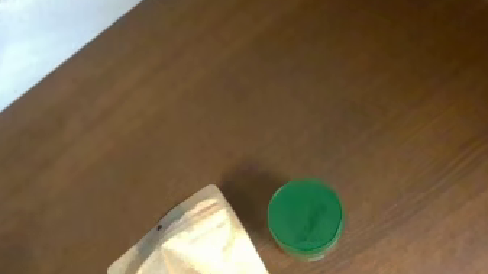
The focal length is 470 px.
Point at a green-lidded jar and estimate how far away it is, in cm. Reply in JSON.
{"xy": [306, 210], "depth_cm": 41.6}
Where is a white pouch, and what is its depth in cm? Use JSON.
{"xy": [190, 271], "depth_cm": 47.1}
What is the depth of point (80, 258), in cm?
54.3
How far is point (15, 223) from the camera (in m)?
0.57
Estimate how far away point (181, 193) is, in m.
0.54
